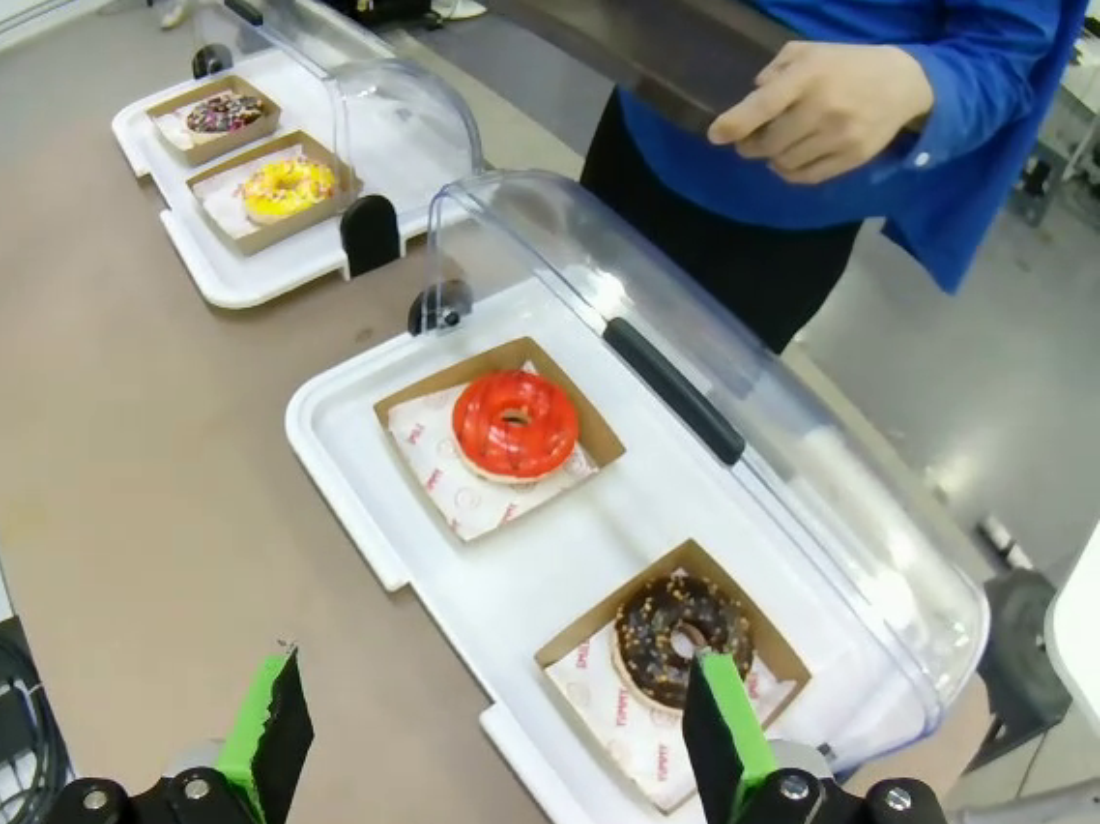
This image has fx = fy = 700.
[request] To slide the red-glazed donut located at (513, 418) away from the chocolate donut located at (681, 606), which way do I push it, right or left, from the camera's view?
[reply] left
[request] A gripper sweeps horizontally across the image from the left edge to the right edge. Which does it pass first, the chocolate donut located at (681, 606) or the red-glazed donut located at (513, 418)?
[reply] the red-glazed donut
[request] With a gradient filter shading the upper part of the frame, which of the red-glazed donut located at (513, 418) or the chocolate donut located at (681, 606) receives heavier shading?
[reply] the red-glazed donut
